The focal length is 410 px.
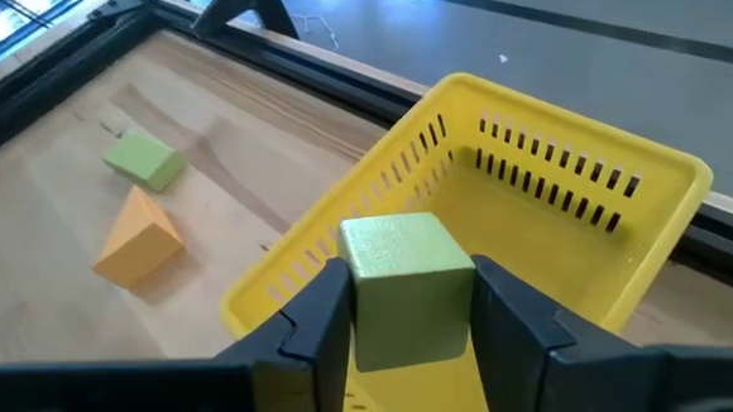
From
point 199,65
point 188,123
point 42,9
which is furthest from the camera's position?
point 42,9

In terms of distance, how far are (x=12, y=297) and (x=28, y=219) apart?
0.231 feet

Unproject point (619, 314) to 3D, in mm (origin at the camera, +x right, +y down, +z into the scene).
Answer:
(79, 34, 127)

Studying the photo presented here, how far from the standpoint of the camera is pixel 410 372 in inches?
7.17

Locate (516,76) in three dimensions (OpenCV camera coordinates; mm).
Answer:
(562, -486, 1535)

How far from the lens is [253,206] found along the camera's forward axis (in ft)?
0.868

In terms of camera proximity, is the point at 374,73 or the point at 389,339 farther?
the point at 374,73

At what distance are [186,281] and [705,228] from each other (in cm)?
26.3

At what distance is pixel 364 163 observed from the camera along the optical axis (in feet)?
0.595

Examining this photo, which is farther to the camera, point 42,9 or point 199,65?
point 42,9

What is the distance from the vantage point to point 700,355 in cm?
3.7

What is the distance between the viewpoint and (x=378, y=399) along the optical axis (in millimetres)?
179

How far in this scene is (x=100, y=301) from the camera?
252 millimetres

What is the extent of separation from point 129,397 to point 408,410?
0.159 metres

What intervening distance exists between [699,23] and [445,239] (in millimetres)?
1915

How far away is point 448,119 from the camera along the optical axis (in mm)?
207

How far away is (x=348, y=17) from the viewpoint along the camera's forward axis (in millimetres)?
2064

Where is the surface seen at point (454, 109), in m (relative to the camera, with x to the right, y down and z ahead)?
(0.044, -0.049, 0.208)

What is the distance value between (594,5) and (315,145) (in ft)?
6.019

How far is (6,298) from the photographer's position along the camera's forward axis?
27.1cm

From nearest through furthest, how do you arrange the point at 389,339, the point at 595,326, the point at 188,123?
the point at 595,326 → the point at 389,339 → the point at 188,123

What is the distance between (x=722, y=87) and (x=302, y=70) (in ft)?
5.109

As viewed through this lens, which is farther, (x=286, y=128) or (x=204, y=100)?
(x=204, y=100)
